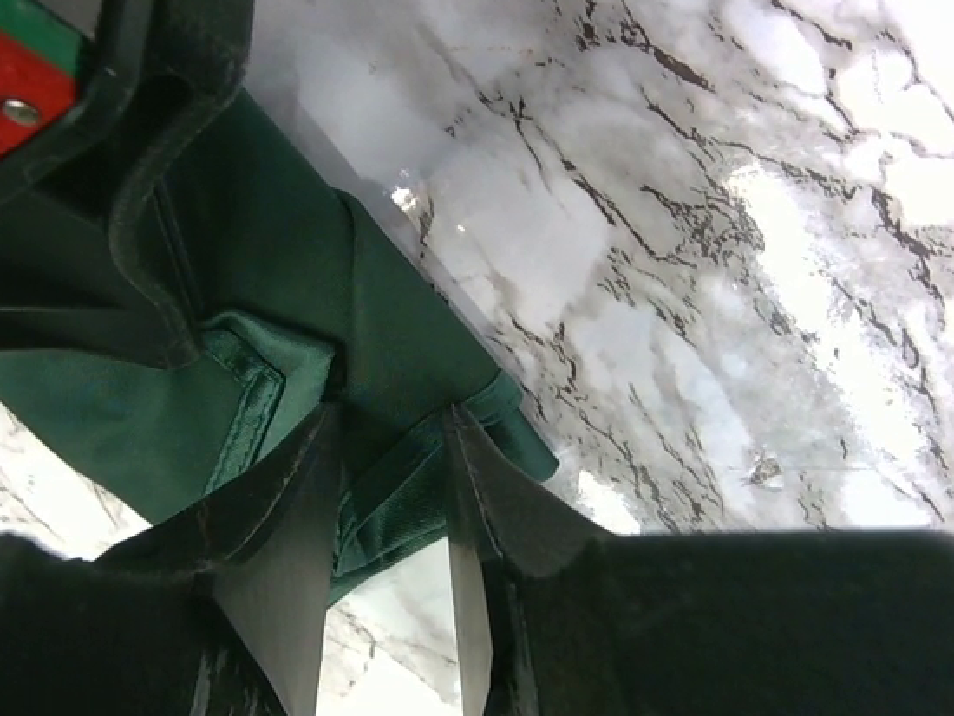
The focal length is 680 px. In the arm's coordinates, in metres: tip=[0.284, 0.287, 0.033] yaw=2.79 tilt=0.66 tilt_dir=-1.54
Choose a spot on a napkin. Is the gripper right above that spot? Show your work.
Napkin: pixel (378, 312)
Spot straight below the gripper: (397, 412)
Error right in the picture ≈ -0.005 m
Error up in the picture ≈ 0.022 m
Picture right, in the arm's axes = (cos(yaw), sin(yaw)) = (cos(2.79), sin(2.79)) = (-0.939, 0.344)
Picture up, in the arm's axes = (-sin(yaw), cos(yaw)) = (-0.344, -0.939)
Move = error right · picture right + error up · picture up = -0.005 · (-0.939, 0.344) + 0.022 · (-0.344, -0.939) = (-0.003, -0.022) m
Goal = tip + move = (0.284, 0.287) + (-0.003, -0.022) = (0.281, 0.265) m
Distance to move = √((-0.003)² + (-0.022)²) = 0.022 m
Lined up (within 0.02 m)? 0.022 ≥ 0.02, so no
